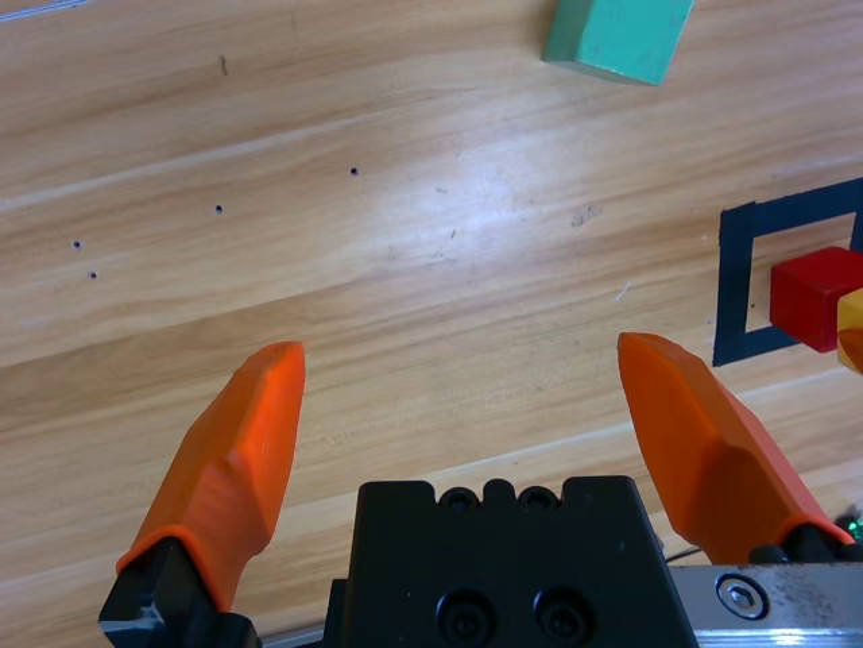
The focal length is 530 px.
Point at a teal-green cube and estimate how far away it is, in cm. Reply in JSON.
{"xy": [616, 37], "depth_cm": 20.4}
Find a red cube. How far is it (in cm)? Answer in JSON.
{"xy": [813, 299], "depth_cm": 28.2}
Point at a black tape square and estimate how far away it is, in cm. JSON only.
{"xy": [736, 290], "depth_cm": 31.3}
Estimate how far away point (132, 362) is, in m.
0.28
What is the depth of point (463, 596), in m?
0.07
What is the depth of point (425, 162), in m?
0.26
